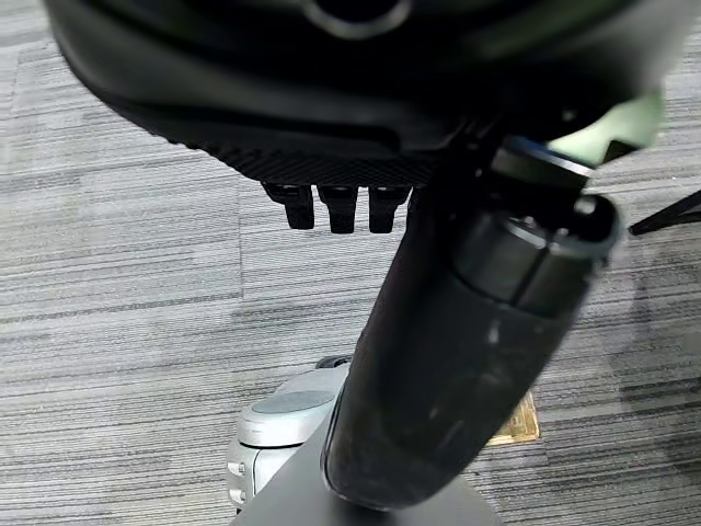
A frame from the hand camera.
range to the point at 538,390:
22.7 inches.
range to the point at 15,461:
22.2 inches.
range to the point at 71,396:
22.8 inches.
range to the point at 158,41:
1.8 inches.
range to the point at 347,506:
3.6 inches.
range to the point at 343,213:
6.5 inches.
